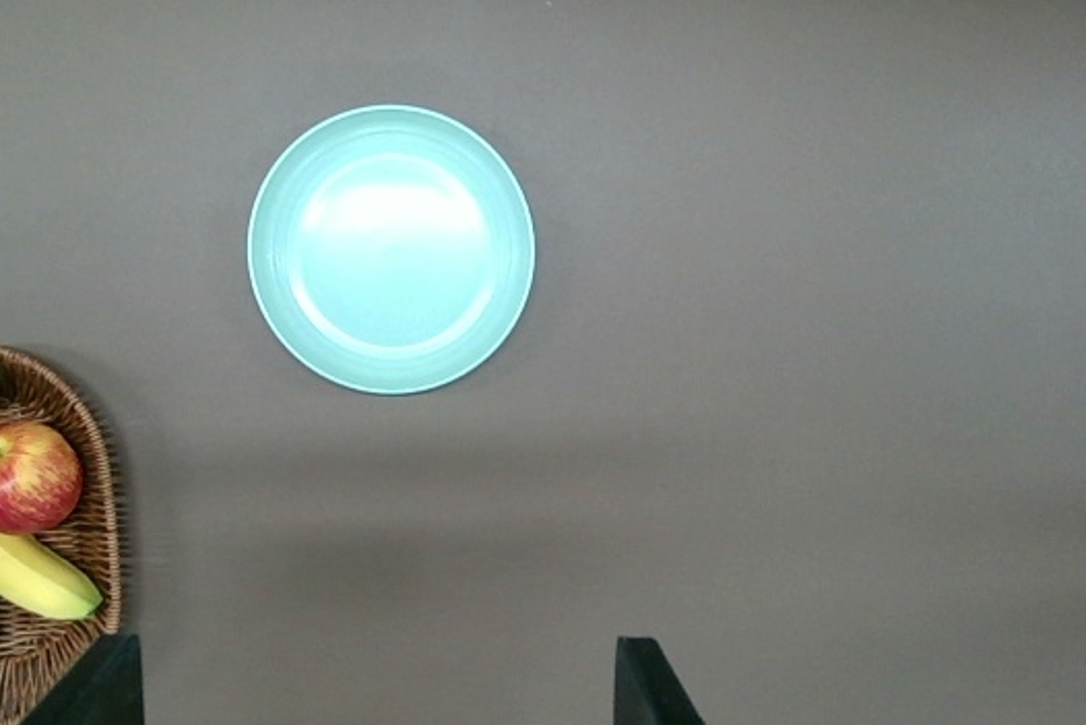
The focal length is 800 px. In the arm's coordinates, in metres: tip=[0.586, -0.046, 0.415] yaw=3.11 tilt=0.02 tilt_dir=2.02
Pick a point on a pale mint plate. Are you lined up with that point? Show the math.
Pale mint plate: pixel (391, 248)
Where the gripper would land: (412, 378)
Error right in the picture ≈ -0.013 m
Error up in the picture ≈ 0.092 m
Picture right, in the arm's axes = (cos(yaw), sin(yaw)) = (cos(3.11), sin(3.11)) = (-1.000, 0.032)
Picture up, in the arm's axes = (-sin(yaw), cos(yaw)) = (-0.032, -1.000)
Move = error right × picture right + error up × picture up = -0.013 × (-1.000, 0.032) + 0.092 × (-0.032, -1.000) = (0.010, -0.092) m
New position = tip + move = (0.586, -0.046) + (0.010, -0.092) = (0.596, -0.138) m
Distance to move = √(0.010² + (-0.092)²) = 0.093 m
Lined up (within 0.02 m)? 0.093 ≥ 0.02, so no
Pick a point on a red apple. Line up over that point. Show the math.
Red apple: pixel (17, 478)
Where the gripper would land: (412, 378)
Error right in the picture ≈ -0.256 m
Error up in the picture ≈ -0.052 m
Picture right, in the arm's axes = (cos(yaw), sin(yaw)) = (cos(3.11), sin(3.11)) = (-1.000, 0.032)
Picture up, in the arm's axes = (-sin(yaw), cos(yaw)) = (-0.032, -1.000)
Move = error right × picture right + error up × picture up = -0.256 × (-1.000, 0.032) + (-0.052) × (-0.032, -1.000) = (0.258, 0.044) m
New position = tip + move = (0.586, -0.046) + (0.258, 0.044) = (0.844, -0.002) m
Distance to move = √(0.258² + 0.044²) = 0.262 m
Lined up already (within 0.02 m)? 0.262 ≥ 0.02, so no
